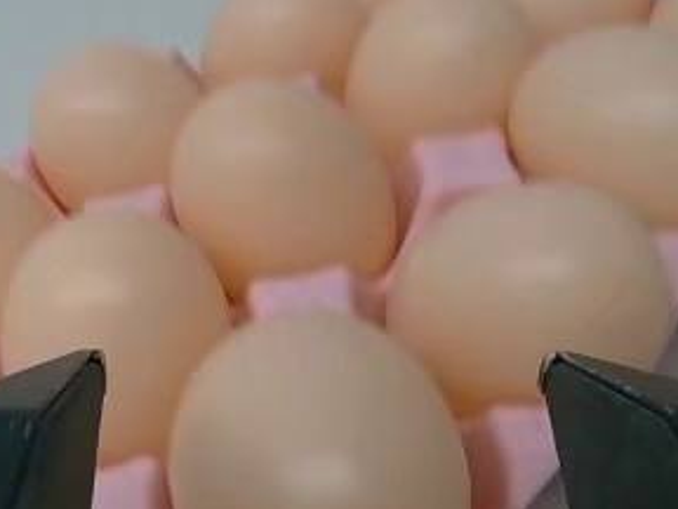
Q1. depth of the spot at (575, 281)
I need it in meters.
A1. That's 0.140 m.

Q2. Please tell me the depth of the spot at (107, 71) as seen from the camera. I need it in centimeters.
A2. Looks like 19.4 cm.

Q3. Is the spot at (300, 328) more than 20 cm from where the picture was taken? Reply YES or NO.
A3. NO

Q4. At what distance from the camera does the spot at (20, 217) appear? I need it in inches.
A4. Approximately 6.8 in.

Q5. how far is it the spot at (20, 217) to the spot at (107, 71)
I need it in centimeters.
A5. About 4.0 cm.

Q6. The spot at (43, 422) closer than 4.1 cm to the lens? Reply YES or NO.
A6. NO

